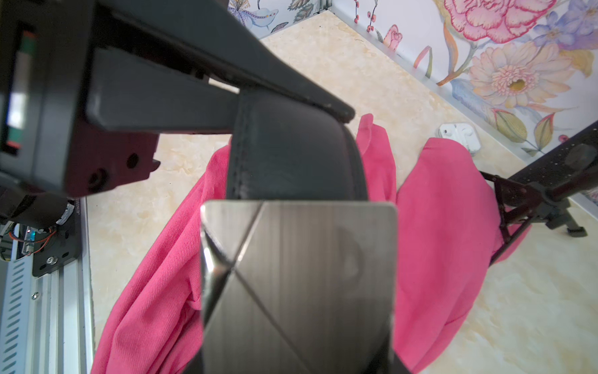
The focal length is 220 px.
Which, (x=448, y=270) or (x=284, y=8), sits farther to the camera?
(x=284, y=8)

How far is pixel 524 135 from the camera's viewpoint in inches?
15.67

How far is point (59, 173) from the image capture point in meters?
0.061

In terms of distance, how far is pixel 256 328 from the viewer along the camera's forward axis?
1.90 inches

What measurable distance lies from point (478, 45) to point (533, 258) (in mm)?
331

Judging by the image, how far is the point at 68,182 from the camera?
0.063 metres

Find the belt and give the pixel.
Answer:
(293,157)

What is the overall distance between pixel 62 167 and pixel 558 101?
1.787 ft

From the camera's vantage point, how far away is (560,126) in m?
0.351

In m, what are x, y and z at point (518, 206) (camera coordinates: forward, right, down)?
(0.301, 0.287, 0.023)

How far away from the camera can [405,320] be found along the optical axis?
0.923ft

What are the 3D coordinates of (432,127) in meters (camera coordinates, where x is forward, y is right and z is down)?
(0.422, 0.251, -0.105)

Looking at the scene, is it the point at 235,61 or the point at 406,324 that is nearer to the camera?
the point at 235,61

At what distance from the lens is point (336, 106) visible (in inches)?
3.10

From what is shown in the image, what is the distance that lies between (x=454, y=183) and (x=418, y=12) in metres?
0.358

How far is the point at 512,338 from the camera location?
285 mm

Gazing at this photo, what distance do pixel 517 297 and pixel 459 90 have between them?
35.7cm

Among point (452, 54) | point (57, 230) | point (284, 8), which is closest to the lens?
point (57, 230)
